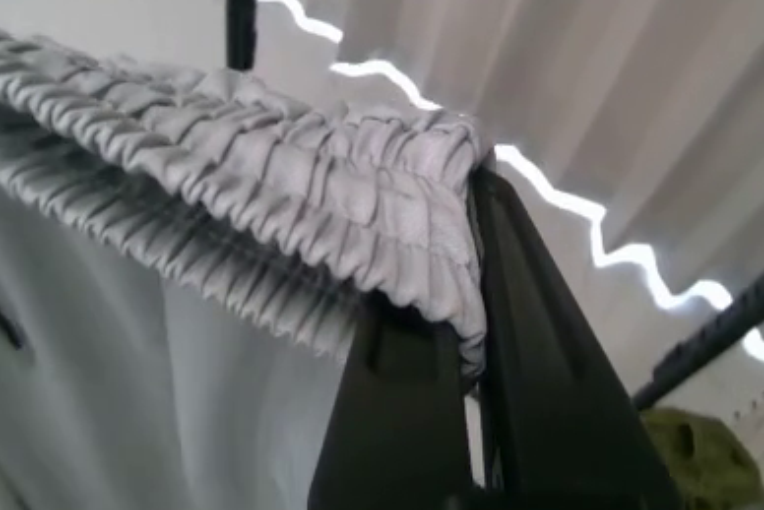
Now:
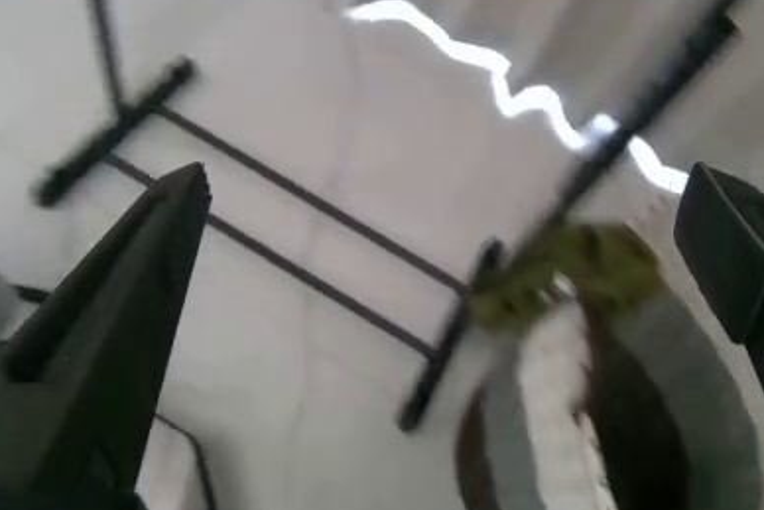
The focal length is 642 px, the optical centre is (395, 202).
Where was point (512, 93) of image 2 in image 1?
[608, 247]
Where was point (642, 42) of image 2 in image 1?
[749, 213]
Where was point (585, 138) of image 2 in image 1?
[682, 301]
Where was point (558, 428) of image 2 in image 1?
out of view
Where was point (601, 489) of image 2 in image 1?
out of view
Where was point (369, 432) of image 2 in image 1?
out of view
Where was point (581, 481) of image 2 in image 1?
out of view
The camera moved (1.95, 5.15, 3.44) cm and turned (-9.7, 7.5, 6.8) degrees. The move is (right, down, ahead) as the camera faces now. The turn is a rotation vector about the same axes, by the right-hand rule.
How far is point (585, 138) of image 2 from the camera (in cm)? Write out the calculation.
Same point in image 1: (682, 301)
Lens distortion: small
Without the rotation = (682, 301) rotated by (9.7, -7.5, -6.8) degrees = (587, 162)
Shift in y = 162 - 138 = 24 px
Pixels from centre = 162 - 202 = -40 px
Depth = (focal length * move down - pixels from centre * move ahead) / shift = (642 * 5.15 - (-40) * 3.44) / 24 = (3306.3 - (-137.6)) / 24 = 3443.9 / 24 = 143.5 cm
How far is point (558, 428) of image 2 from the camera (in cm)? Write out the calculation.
Same point in image 1: out of view, so can't triangulate
Depth ~ 68.9 cm
